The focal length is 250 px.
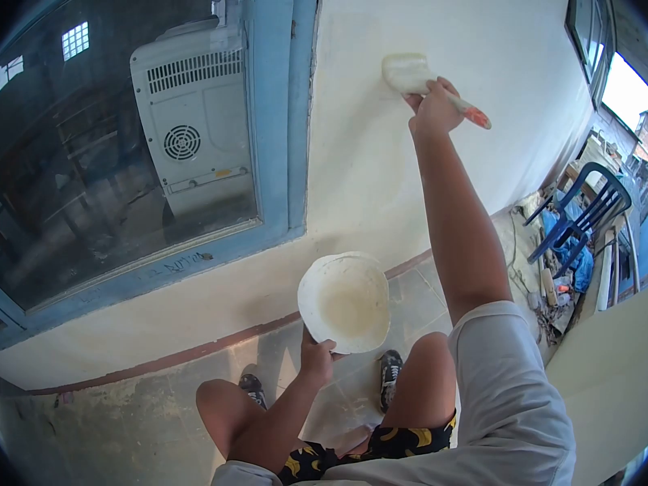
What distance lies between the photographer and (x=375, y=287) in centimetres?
55.8

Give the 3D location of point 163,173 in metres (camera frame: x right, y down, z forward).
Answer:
(-0.424, -0.184, 0.538)

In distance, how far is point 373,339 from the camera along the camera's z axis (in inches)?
19.29

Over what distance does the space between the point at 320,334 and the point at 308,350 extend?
49mm

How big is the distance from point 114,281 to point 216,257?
230 millimetres

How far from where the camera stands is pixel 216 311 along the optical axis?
0.62 m

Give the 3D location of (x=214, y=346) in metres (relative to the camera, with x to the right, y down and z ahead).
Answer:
(-0.395, 0.370, 0.778)

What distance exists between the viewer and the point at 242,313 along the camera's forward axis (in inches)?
27.72

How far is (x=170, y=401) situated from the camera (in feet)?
2.16

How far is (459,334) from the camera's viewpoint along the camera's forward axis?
0.750ft

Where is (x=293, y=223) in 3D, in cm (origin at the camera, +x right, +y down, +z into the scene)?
(-6.4, -4.1, 52.1)

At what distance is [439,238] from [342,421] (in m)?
0.77

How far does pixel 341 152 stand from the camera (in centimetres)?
43.8

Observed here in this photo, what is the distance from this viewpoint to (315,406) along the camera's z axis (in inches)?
29.44

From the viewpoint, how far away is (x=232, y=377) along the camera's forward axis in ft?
2.49
